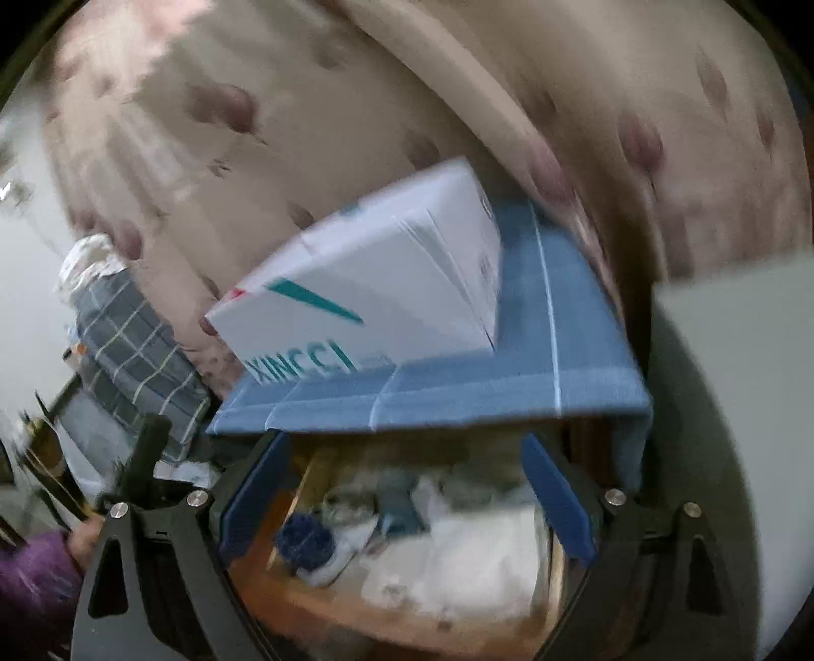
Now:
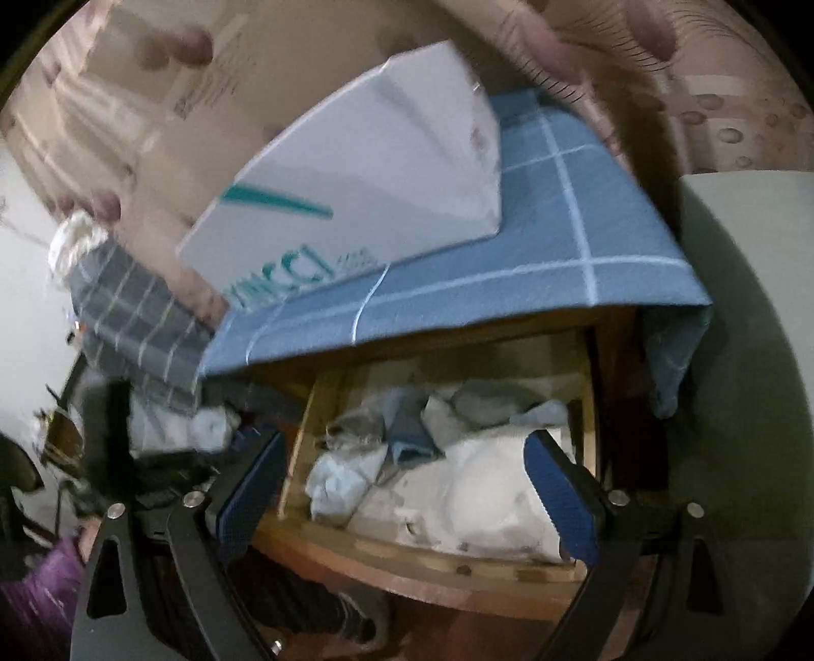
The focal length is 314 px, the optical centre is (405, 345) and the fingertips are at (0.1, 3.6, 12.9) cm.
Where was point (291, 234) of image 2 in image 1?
[320, 329]
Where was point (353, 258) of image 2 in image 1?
[371, 356]
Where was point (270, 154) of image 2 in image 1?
[314, 262]
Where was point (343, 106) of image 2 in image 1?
[381, 236]
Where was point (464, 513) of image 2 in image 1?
[447, 579]
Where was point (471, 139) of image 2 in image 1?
[479, 268]
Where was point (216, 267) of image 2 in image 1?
[243, 340]
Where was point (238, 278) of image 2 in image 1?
[262, 354]
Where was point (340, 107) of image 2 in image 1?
[379, 236]
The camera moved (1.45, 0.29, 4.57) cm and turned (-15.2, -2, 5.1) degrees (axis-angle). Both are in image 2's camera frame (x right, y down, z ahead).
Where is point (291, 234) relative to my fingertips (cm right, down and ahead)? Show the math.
Same point in image 1: (320, 329)
Lens distortion: too large to triangulate
Depth ≈ 19.9 cm
Right of the camera ≈ -7.9 cm
Down from the camera ≈ -7.7 cm
Offset = (right, down, depth) − fingertips = (-7.9, -7.7, 19.9) − (0.1, 3.6, 12.9) = (-8.0, -11.3, 7.0) cm
Between the fingers? no
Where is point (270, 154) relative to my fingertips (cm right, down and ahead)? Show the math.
Same point in image 1: (314, 262)
Lens distortion: too large to triangulate
Depth ≈ 14.1 cm
Right of the camera ≈ -7.6 cm
Down from the camera ≈ -10.7 cm
Offset = (right, down, depth) − fingertips = (-7.6, -10.7, 14.1) − (0.1, 3.6, 12.9) = (-7.7, -14.3, 1.2) cm
Between the fingers? no
